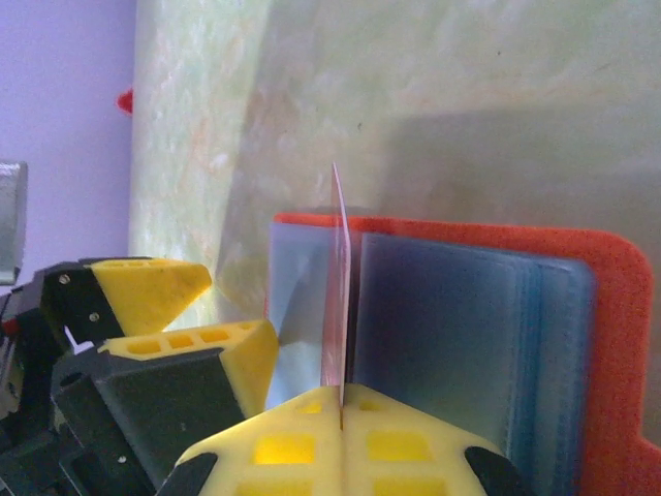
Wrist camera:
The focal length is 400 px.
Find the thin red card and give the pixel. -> (337, 279)
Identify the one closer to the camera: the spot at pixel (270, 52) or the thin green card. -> Thin green card not visible
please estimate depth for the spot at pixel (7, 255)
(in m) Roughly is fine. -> 0.14
